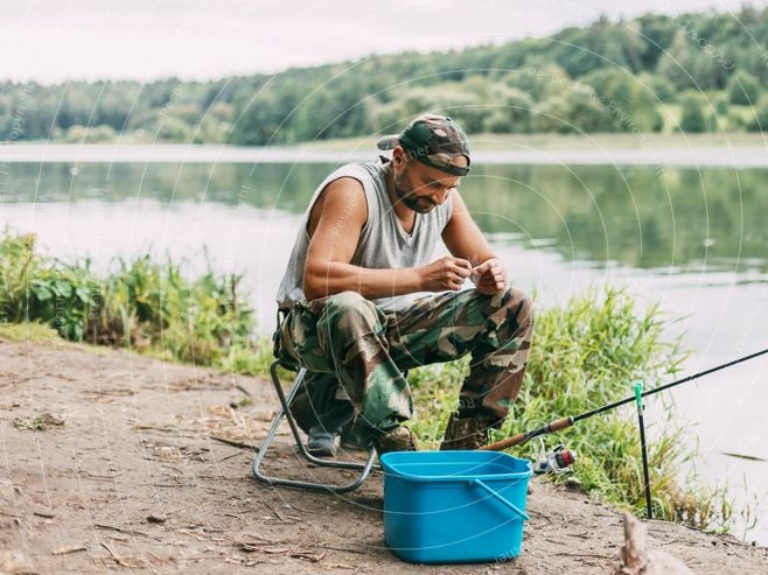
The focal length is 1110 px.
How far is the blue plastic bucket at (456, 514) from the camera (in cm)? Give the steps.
Opposite edges: (382, 508), (526, 508)
Actual span: about 36.9 cm
Span in the image = 526 - 382 = 144 px
Distance from the camera = focal length * actual span / span in the image = 1110 * 36.9 / 144 = 284.4 cm
